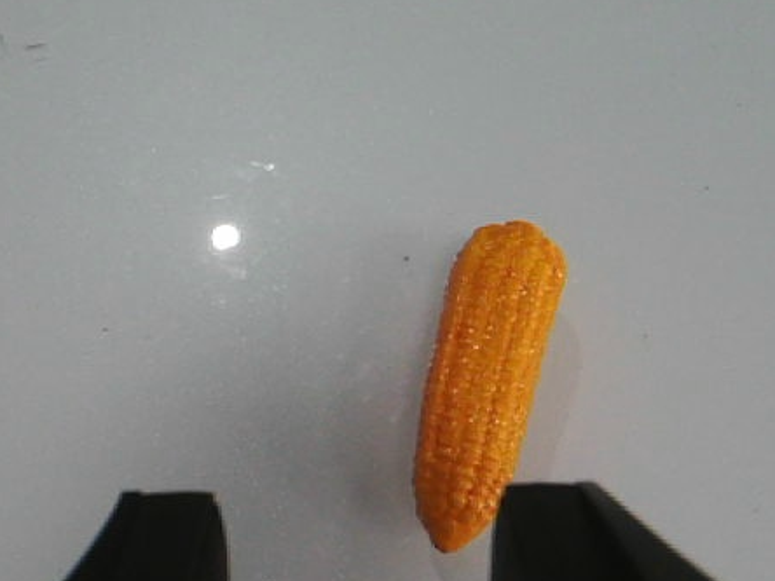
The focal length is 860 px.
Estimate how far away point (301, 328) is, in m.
0.383
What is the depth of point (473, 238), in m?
0.356
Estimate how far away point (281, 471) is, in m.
0.356
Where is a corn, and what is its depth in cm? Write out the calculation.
Position in the image: (489, 377)
Opposite edges: (437, 549), (523, 219)
Apparent size = √((523 − 437)² + (549 − 219)²) = 341 px
True size ≈ 13.7 cm
Depth = focal length × true size / apparent size = 860 × 13.7 / 341 = 34.6 cm
